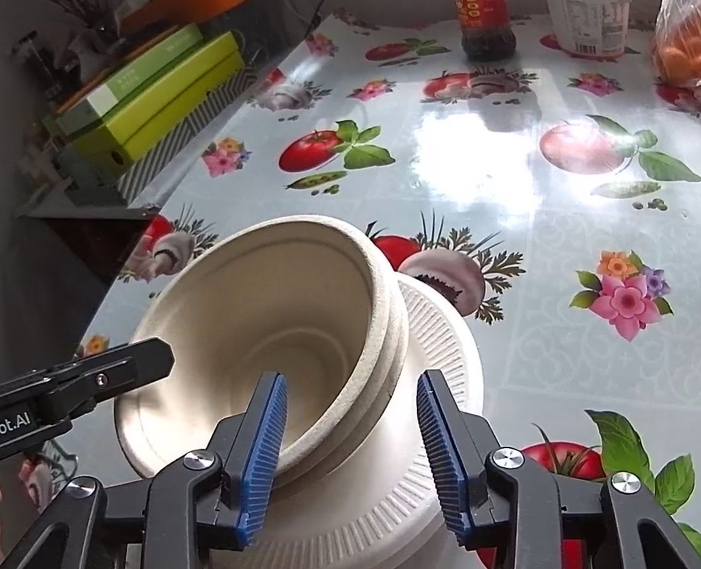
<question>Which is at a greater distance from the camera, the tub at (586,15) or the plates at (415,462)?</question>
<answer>tub</answer>
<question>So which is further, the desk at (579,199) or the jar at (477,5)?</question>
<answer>jar</answer>
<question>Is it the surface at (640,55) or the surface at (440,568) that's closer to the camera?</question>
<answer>surface at (440,568)</answer>
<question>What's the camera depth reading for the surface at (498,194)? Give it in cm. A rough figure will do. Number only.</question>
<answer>26</answer>
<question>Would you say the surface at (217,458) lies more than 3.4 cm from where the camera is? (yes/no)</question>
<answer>Yes</answer>
